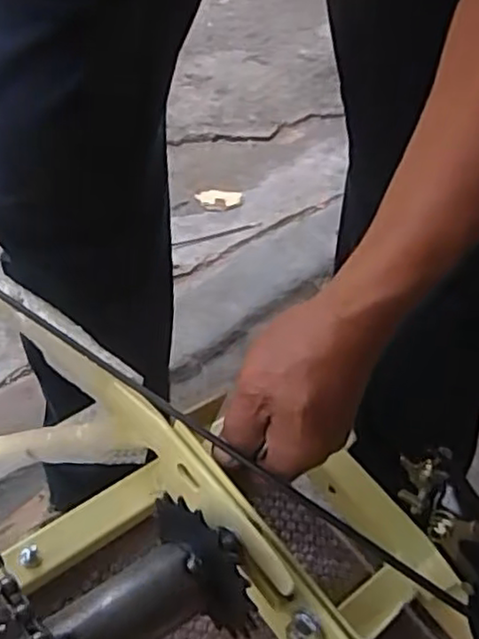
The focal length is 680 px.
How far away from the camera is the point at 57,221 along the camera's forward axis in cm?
47.5

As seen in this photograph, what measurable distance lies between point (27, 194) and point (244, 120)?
118.1cm

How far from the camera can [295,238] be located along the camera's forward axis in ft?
3.79

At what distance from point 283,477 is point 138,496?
101mm

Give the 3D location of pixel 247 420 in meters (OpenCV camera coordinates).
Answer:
(0.002, 0.056, 0.366)

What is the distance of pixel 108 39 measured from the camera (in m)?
0.40

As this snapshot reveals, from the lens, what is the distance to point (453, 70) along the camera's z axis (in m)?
0.32

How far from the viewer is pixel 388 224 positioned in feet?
1.10

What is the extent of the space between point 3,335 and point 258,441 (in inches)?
25.64

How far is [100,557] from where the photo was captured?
0.41 metres

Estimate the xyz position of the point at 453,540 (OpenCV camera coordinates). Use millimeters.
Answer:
(113, 122, 378)

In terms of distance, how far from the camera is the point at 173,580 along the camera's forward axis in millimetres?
291

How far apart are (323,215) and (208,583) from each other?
94.2 centimetres

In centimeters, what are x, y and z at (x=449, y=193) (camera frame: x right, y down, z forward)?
(8.7, -5.2, 31.2)

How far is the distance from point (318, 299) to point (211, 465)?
4.23 inches

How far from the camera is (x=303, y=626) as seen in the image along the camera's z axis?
33.9 centimetres

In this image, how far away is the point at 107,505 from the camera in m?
0.41
